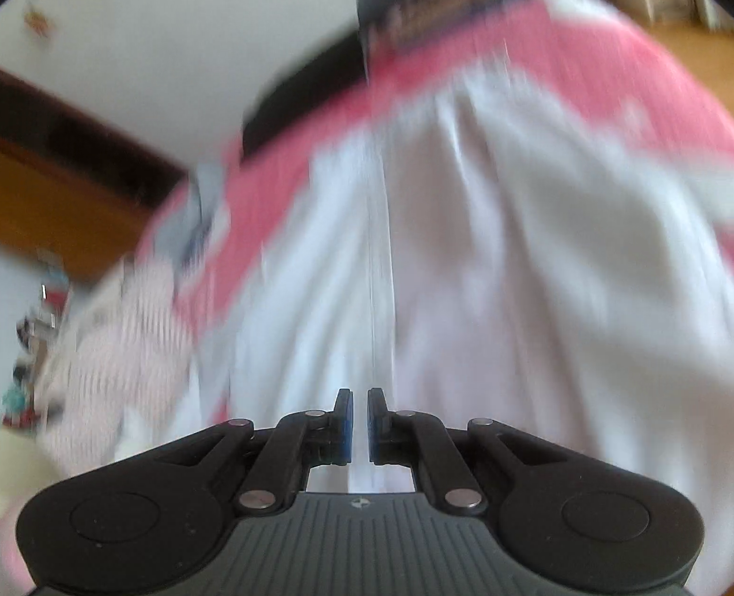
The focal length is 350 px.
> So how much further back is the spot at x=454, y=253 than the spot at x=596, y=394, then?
0.085 metres
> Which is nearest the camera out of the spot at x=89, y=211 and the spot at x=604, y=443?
the spot at x=604, y=443
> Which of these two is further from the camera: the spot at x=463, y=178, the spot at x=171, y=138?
the spot at x=171, y=138
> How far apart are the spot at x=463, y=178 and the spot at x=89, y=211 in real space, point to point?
2.303 metres
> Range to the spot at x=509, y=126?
0.214 metres
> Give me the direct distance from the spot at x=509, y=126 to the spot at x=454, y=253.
0.103 metres
